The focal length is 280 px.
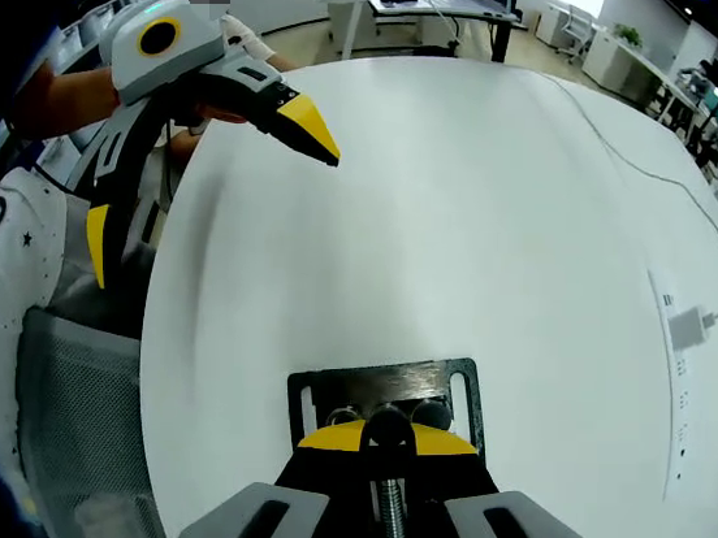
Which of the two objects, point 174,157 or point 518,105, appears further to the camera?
point 174,157

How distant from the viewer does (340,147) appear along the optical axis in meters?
0.284

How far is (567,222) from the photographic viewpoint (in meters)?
0.220

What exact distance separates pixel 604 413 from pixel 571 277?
13.2 centimetres

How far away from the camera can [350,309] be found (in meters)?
0.208

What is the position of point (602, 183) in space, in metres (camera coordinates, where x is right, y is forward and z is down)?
(0.307, 0.238, -0.120)

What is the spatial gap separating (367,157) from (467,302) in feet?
0.578

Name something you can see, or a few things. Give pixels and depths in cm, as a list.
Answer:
- dark round stopper (386, 422): 11.2 cm

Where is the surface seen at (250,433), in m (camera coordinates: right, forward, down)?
(-0.088, 0.176, 0.125)

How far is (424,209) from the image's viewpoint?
239 mm

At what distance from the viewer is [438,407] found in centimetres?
11.8

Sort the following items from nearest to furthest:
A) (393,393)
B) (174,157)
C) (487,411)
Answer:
1. (393,393)
2. (487,411)
3. (174,157)

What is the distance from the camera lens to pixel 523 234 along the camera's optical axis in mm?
219

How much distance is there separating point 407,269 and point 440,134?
0.177 meters

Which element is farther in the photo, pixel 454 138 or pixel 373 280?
pixel 454 138

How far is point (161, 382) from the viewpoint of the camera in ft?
0.651

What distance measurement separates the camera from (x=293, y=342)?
20.3 cm

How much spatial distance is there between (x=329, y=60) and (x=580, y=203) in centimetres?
244.2
